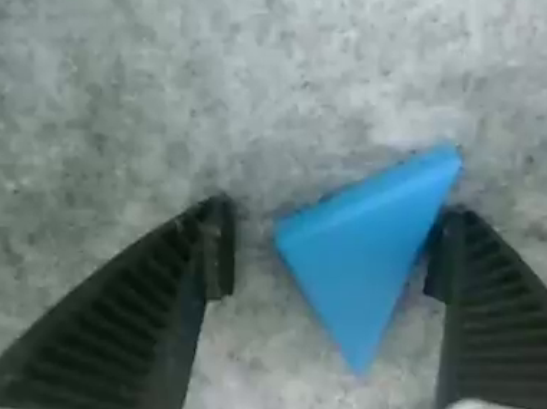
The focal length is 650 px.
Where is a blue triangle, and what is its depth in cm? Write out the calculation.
Pixel: (351, 248)
Endpoints: (299, 211), (413, 263)
Apparent size = √((413 − 299)² + (263 − 211)²) = 125 px
Physical size ≈ 2.2 cm
Distance from the camera = focal length × physical size ÷ apparent size = 650 × 2.2 ÷ 125 = 11.4 cm
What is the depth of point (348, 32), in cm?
10.7
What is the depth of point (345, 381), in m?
0.131
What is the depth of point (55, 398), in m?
0.079
